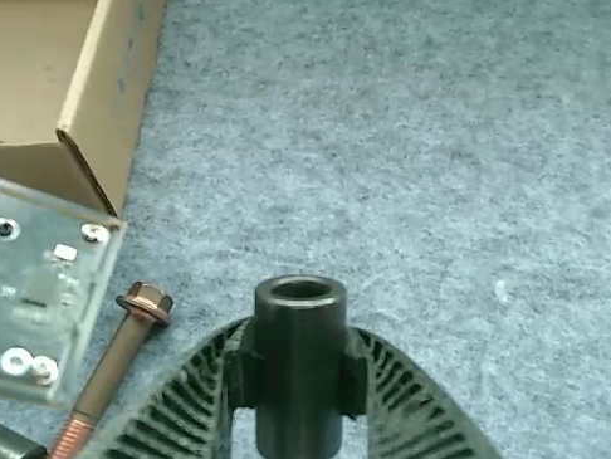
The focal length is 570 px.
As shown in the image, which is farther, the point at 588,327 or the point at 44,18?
the point at 44,18

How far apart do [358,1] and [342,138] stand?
0.09 m

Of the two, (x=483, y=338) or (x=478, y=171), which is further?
(x=478, y=171)

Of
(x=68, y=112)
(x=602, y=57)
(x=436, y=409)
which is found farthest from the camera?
(x=602, y=57)

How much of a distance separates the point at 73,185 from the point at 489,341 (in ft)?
0.51

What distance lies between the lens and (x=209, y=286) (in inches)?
8.40

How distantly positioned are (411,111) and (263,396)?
0.17 m

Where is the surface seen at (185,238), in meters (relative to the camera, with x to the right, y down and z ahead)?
(-0.047, 0.003, 0.224)

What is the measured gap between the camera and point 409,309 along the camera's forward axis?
0.21 metres

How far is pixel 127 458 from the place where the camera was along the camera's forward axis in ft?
0.28

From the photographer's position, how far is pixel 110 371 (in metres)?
0.19

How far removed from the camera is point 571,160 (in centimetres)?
23.9

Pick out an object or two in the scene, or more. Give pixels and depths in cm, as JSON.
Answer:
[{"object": "bolt", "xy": [106, 381], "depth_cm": 18.8}, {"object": "upright black sleeve", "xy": [299, 394], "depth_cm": 11.0}]

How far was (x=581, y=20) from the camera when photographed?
0.924 feet

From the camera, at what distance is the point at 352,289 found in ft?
0.69

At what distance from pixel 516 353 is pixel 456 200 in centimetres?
6.6

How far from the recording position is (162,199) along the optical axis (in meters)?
0.23

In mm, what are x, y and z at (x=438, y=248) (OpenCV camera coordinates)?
(52, 7, 219)
